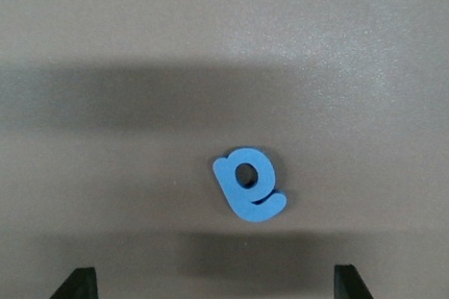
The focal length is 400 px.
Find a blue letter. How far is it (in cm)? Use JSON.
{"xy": [255, 202], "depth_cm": 17.6}
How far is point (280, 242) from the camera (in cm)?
18.1
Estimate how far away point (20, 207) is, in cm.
18.1
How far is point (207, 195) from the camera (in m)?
0.179
